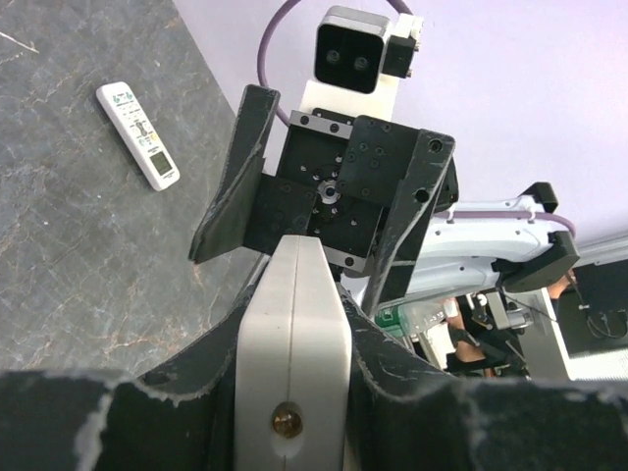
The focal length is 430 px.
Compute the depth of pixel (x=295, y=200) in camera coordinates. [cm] 27.0 cm
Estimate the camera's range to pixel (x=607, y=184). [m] 0.767 m
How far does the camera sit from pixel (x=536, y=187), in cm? 47.9 cm
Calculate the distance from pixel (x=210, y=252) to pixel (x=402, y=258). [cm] 11.1 cm
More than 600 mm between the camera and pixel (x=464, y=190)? yes
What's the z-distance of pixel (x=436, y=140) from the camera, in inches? 9.7 in
